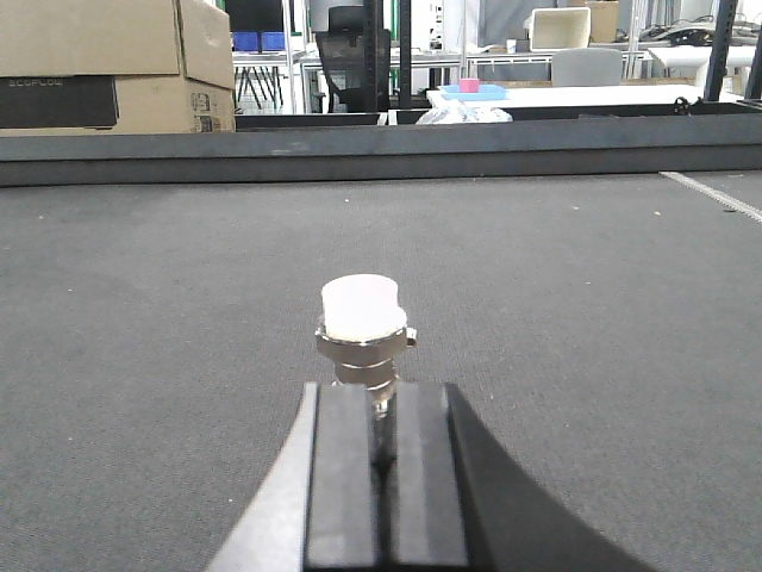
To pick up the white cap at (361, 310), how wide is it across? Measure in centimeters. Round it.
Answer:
4 cm.
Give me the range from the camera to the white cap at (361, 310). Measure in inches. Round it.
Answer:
12 in.
